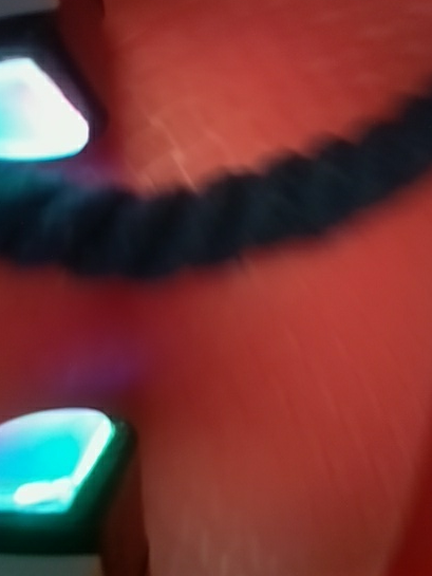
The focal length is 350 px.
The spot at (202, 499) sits 4.0 in from the camera.
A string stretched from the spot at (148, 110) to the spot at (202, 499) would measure 4.5 in.
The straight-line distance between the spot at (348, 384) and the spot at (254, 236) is 2.0 in.
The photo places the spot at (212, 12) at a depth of 3.7 in.
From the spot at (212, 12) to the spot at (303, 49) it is 1.1 in.
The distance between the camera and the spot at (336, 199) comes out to 4.0 in.
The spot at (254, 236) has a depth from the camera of 3.9 in.
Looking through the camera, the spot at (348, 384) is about 4.0 in away.
